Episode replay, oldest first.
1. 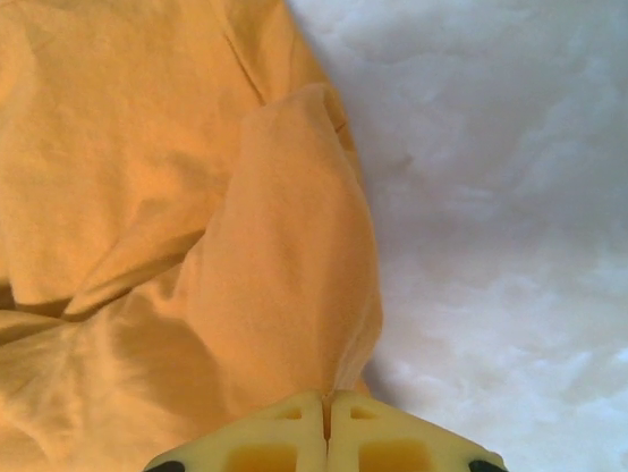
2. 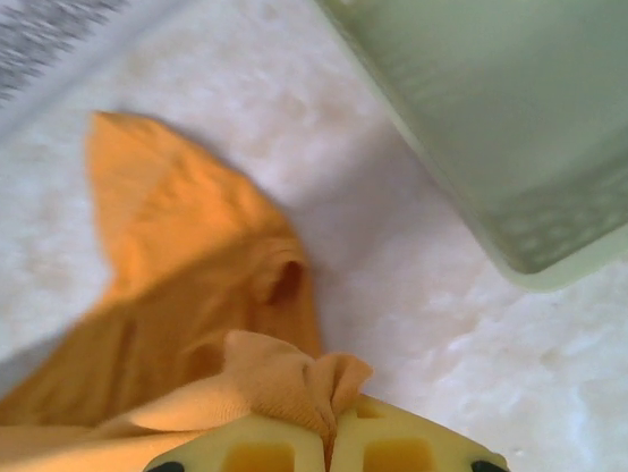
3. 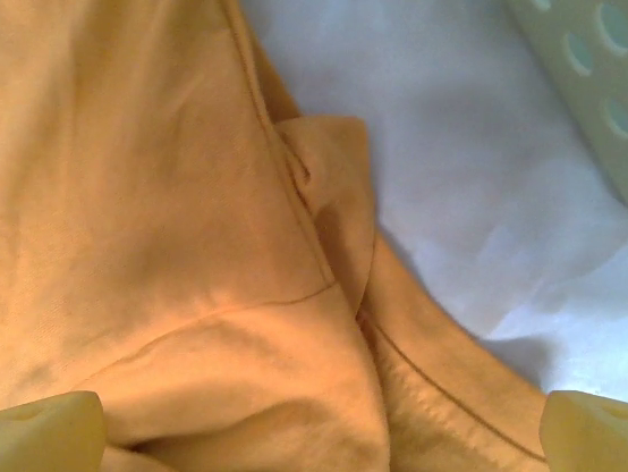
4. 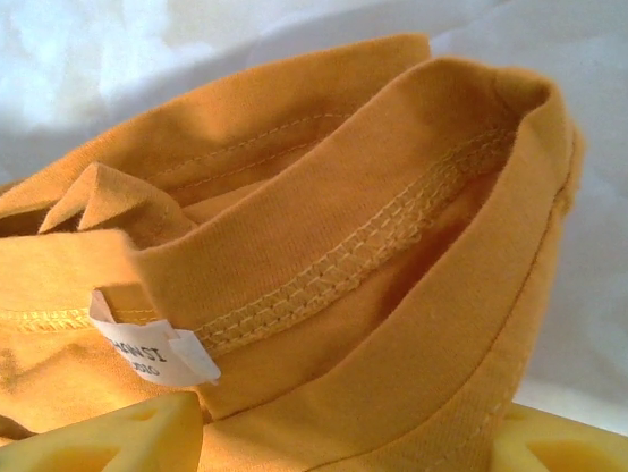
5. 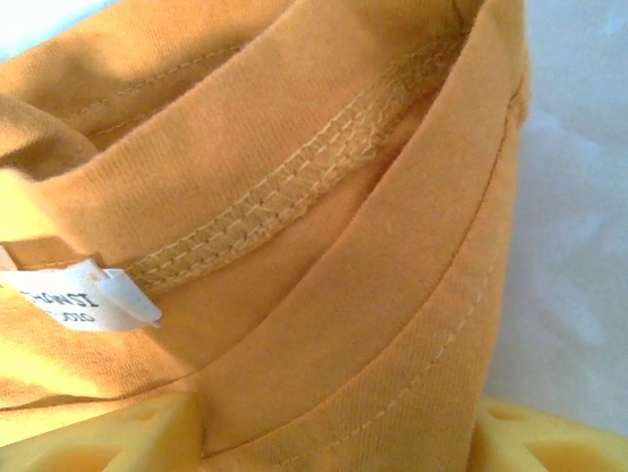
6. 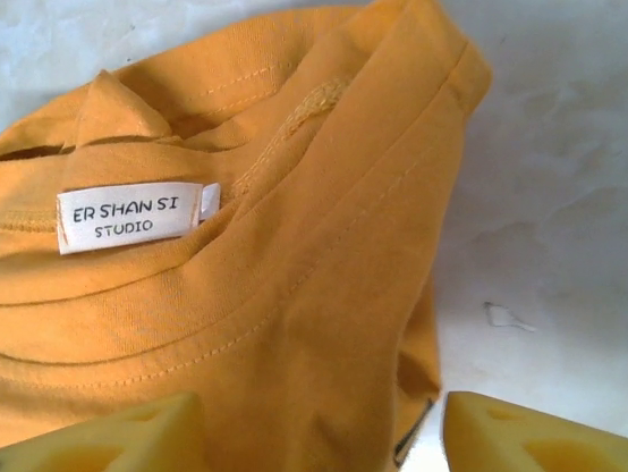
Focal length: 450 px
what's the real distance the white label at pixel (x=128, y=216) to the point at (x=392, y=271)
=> 7.1 cm
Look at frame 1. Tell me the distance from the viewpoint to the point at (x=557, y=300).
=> 17.3 cm
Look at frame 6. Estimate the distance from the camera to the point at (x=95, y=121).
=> 12.3 cm
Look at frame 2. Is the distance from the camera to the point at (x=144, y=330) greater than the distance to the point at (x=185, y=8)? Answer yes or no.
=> no
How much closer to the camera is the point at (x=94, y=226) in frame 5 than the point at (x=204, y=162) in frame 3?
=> 4.4 cm
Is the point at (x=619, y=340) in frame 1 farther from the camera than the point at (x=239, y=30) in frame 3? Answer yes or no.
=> yes
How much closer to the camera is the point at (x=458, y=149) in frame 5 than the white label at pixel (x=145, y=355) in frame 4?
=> 2.4 cm
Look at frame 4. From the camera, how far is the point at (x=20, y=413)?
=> 12.8 cm
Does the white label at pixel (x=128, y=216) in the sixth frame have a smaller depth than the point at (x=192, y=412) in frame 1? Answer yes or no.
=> yes
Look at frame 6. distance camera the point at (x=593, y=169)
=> 13.0 cm
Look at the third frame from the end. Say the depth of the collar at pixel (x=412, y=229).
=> 9.2 cm
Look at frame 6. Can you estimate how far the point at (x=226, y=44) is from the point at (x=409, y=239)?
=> 8.2 cm
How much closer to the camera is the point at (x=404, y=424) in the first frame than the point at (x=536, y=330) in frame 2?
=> 19.3 cm
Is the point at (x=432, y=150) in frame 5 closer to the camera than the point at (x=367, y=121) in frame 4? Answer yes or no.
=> yes
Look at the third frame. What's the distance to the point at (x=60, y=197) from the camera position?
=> 13.1 cm
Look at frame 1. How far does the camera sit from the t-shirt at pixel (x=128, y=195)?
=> 20.8 cm
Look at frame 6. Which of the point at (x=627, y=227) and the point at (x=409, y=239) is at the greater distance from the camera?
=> the point at (x=627, y=227)
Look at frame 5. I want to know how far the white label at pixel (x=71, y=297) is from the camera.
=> 8.1 cm
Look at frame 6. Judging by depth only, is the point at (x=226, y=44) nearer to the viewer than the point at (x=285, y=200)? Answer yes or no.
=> no
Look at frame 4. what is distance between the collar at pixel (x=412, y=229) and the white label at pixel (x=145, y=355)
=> 6.2 cm
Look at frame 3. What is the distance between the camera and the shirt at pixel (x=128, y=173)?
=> 12.3 cm
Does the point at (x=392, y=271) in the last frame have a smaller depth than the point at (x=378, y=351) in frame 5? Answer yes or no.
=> no
